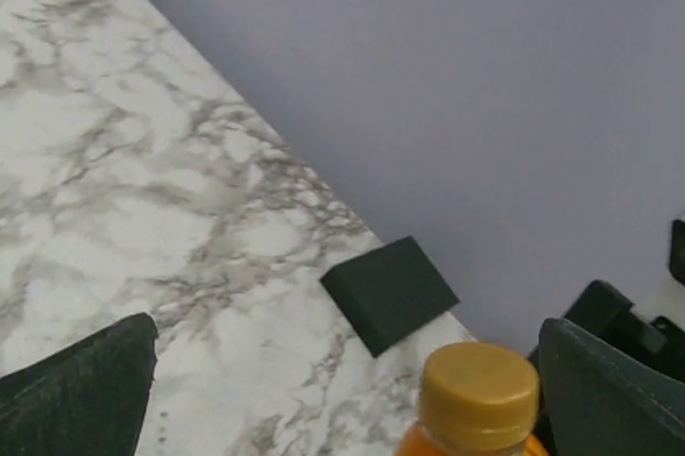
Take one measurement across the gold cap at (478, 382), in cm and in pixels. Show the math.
Real size ≈ 3.8 cm
Edges: (478, 343), (478, 450)
Apparent size = 450 - 343 = 107 px
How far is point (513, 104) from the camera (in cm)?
68.8
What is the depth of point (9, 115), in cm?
53.4
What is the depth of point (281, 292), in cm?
61.7
